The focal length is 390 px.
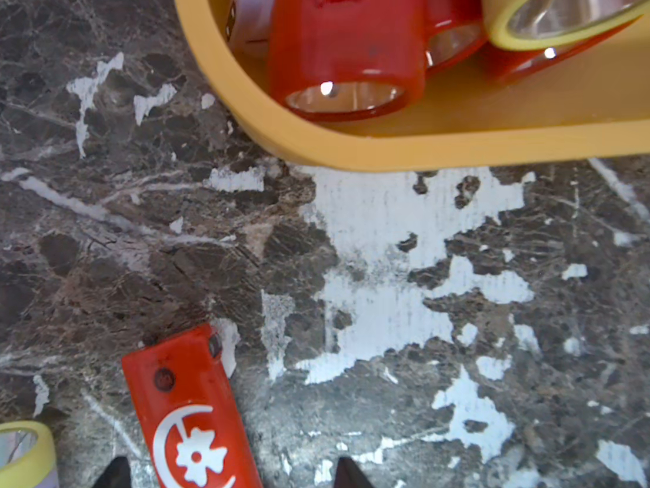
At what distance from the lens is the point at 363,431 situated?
17.8cm

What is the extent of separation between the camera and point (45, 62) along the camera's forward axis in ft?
0.476

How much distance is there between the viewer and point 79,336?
14.8cm

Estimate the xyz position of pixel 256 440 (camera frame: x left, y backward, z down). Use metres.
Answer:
(0.030, -0.166, 0.079)

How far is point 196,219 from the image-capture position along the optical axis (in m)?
0.161

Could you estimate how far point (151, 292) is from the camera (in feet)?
0.510

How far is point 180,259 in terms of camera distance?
0.521 ft

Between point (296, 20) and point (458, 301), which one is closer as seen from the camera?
point (296, 20)

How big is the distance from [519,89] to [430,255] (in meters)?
0.075

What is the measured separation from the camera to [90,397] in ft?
0.488

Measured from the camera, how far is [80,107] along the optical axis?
14.9cm

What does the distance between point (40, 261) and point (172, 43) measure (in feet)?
0.338

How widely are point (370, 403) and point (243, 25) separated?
0.150m

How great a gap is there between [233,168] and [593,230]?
0.523 ft

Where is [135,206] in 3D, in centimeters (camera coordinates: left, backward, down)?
(8.0, -15.4, -1.5)

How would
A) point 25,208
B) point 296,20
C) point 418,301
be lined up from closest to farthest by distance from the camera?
point 296,20 → point 25,208 → point 418,301

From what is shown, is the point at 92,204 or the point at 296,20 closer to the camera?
the point at 296,20

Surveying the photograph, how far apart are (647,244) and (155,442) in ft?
0.724

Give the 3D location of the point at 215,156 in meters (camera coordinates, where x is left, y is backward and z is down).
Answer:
(0.047, -0.163, -0.035)

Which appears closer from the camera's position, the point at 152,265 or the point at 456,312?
the point at 152,265

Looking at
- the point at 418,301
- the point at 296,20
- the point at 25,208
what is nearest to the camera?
the point at 296,20

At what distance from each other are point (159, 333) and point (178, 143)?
7.6 centimetres

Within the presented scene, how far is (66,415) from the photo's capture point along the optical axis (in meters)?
0.146
